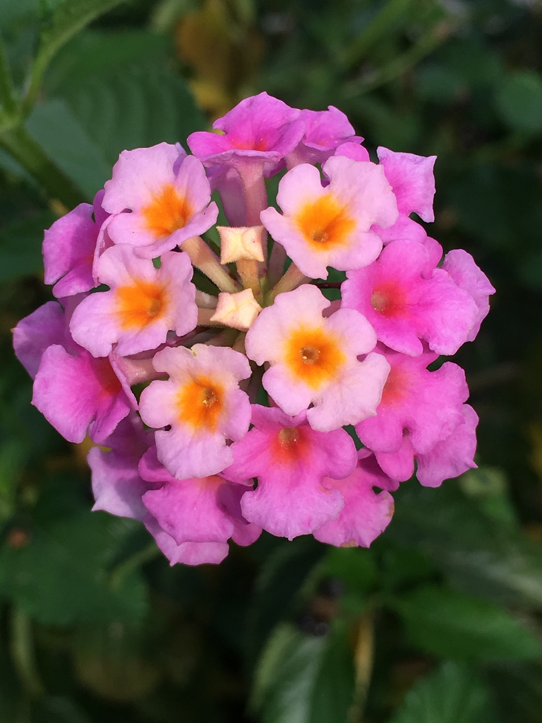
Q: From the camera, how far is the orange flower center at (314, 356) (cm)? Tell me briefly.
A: Looks like 7 centimeters.
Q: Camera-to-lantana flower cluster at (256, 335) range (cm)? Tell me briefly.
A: That's 7 centimeters.
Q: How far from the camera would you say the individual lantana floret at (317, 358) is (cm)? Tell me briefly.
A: Looks like 7 centimeters.
